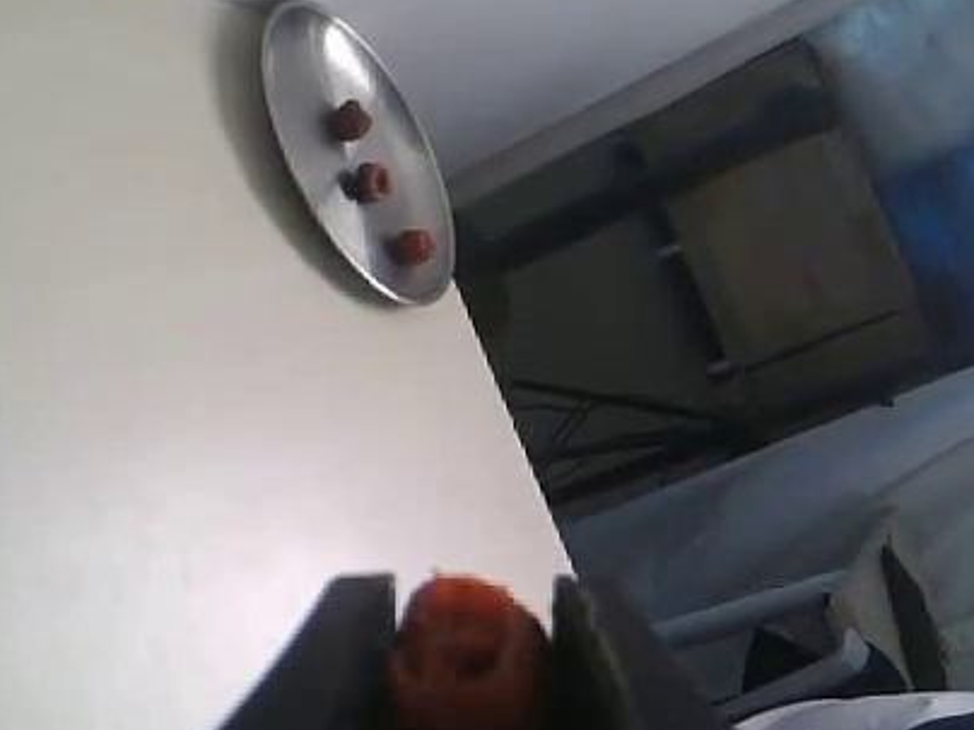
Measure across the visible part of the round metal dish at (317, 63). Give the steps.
Actual size ≈ 20.7 cm
Opposite edges: (275, 7), (437, 298)
Apparent size = √((437 - 275)² + (298 - 7)²) = 333 px
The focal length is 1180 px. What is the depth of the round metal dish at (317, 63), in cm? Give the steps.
Distance from the camera = focal length × actual size / apparent size = 1180 × 20.7 / 333 = 73.4 cm
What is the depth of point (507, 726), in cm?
10.4
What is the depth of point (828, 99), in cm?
240.4
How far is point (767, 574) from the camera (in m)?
2.201
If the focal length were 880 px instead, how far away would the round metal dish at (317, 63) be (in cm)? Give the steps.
Distance from the camera = focal length × actual size / apparent size = 880 × 20.7 / 333 = 54.7 cm
